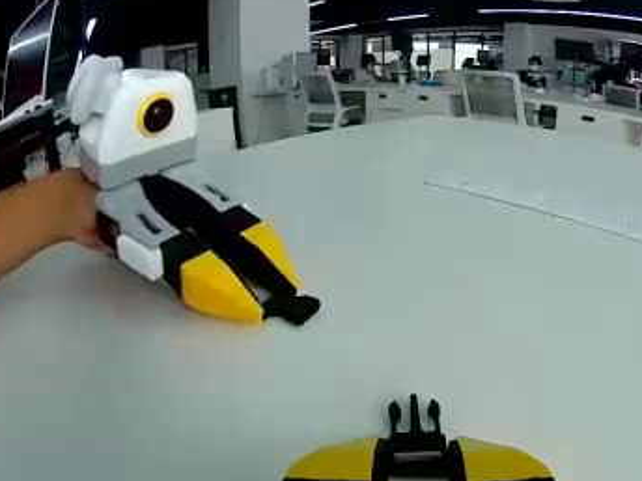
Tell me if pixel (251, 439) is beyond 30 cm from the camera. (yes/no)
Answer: no
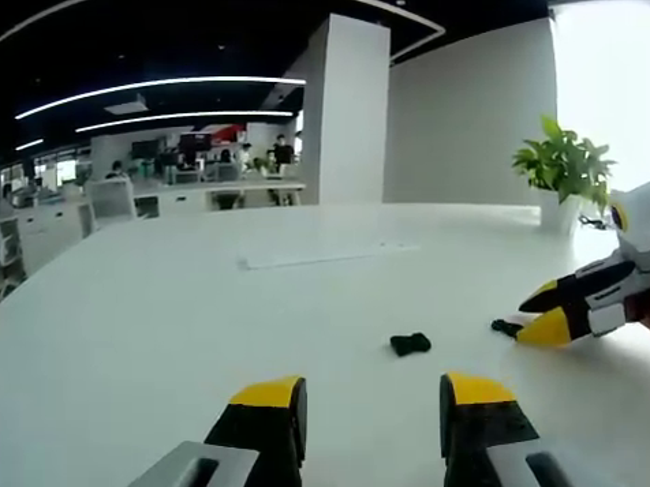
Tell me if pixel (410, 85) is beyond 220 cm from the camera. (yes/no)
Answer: yes
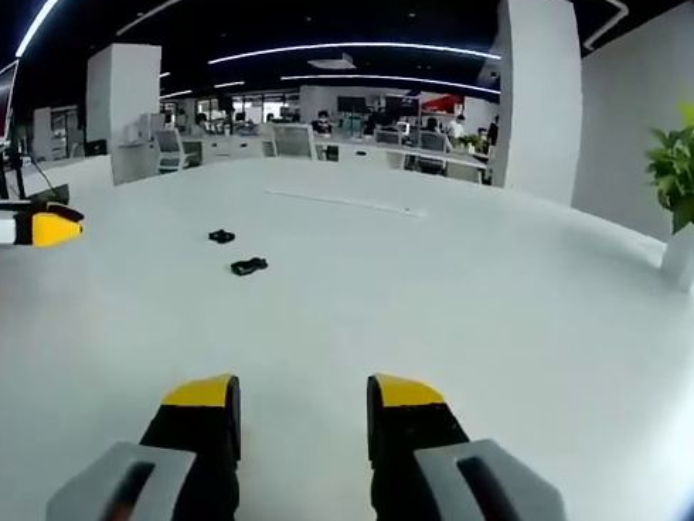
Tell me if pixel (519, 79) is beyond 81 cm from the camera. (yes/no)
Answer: yes
